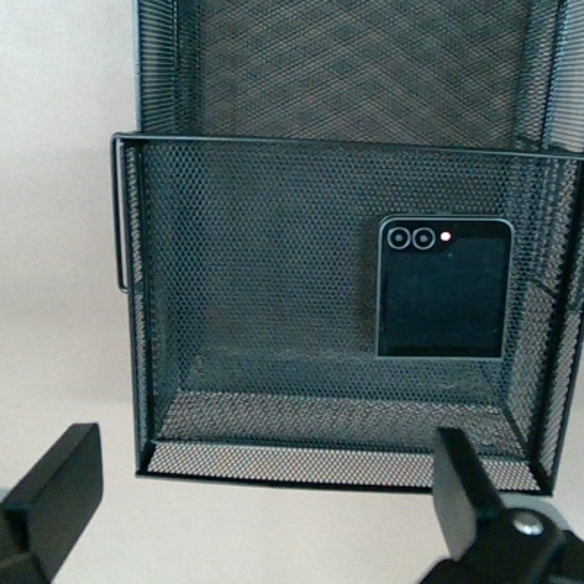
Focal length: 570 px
[request] Tell me how far into the scene the phone located at (444,266) sits, measured from the camera. Measure in centimetres.
[reply] about 30.4 centimetres
[request] How far sideways must you move the gripper to be aligned with the phone located at (444,266) in centimetres?
[reply] 8.4 centimetres right
[request] camera view, up or down, to get the fingers pointed at the phone located at (444,266)
[reply] up
